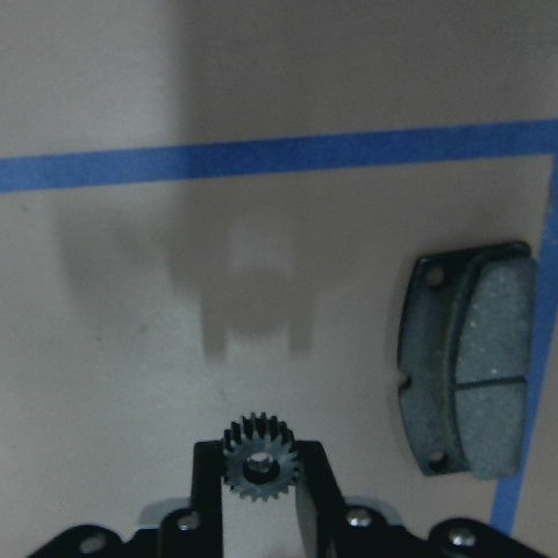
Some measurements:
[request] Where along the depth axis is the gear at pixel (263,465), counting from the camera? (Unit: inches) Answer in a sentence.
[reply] The gear at pixel (263,465) appears at a camera distance of 5.7 inches.
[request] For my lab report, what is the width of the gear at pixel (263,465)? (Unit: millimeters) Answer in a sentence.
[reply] To fit around the gear at pixel (263,465), the fingers should spread 20 millimeters.
